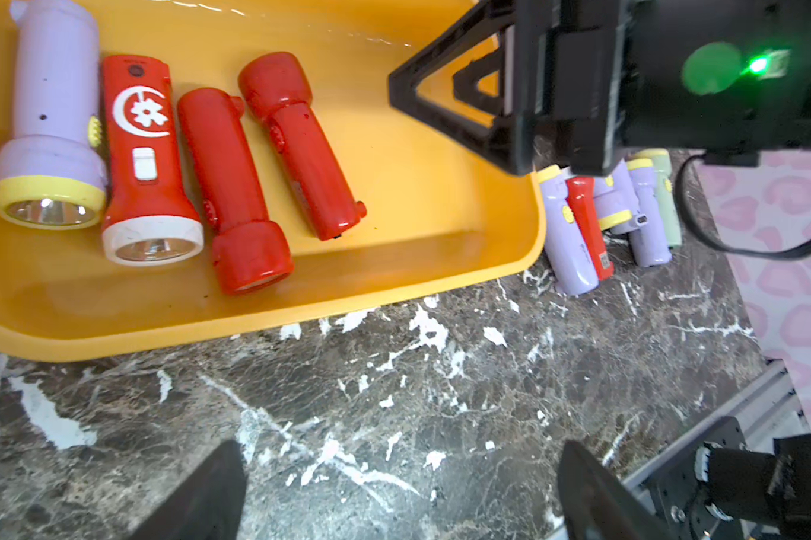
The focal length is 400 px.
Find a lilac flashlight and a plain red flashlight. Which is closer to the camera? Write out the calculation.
Lilac flashlight: pixel (50, 127), depth ≈ 20.0 cm
Plain red flashlight: pixel (232, 188), depth ≈ 23.9 cm
Depths: 20.0 < 23.9
Closer: lilac flashlight
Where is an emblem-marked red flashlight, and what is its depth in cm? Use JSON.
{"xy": [145, 156], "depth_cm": 21.9}
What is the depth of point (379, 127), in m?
0.346
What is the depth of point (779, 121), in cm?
13.1
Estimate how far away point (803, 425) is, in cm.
58.9
